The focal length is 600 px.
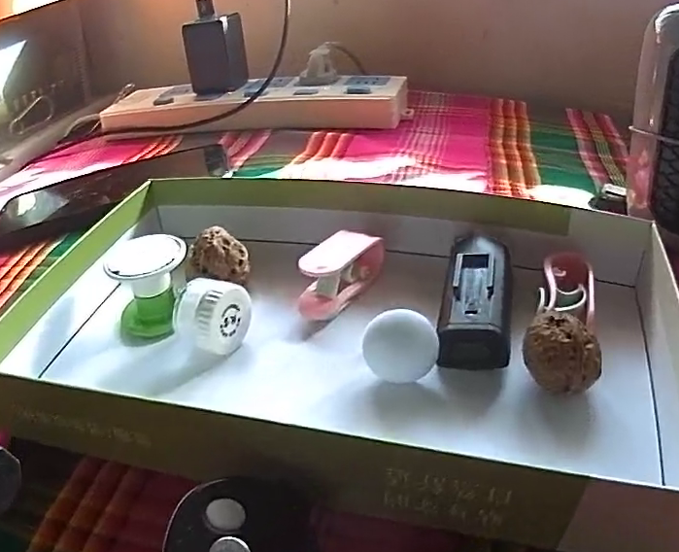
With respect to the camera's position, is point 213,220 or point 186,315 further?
point 213,220

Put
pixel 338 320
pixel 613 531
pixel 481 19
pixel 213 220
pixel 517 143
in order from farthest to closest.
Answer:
pixel 481 19, pixel 517 143, pixel 213 220, pixel 338 320, pixel 613 531

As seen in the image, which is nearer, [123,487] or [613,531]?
[613,531]

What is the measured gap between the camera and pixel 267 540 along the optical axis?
0.450ft

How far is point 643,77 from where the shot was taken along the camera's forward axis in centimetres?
26.0

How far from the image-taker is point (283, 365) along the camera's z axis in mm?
217

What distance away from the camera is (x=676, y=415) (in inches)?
6.54

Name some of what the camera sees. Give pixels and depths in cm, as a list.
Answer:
- green-based cup (147, 293): 23.3 cm
- black holder (475, 308): 20.9 cm
- pink clip (341, 274): 24.4 cm
- dark oval disc (252, 532): 13.7 cm
- white ball (399, 347): 19.8 cm
- shallow box (626, 517): 13.0 cm

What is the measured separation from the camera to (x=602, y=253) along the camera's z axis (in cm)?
24.6

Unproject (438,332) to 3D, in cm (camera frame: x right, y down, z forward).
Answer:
(3.4, 1.9, 20.5)

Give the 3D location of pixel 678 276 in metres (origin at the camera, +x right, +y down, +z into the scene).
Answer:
(0.166, -0.009, 0.264)

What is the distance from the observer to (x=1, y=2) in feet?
1.50

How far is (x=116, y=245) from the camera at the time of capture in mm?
268

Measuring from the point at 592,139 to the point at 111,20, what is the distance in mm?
524

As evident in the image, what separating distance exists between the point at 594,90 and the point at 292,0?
0.30 metres

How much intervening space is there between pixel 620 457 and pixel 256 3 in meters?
0.56

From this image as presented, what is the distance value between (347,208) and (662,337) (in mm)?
145

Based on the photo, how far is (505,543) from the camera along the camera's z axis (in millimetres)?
150
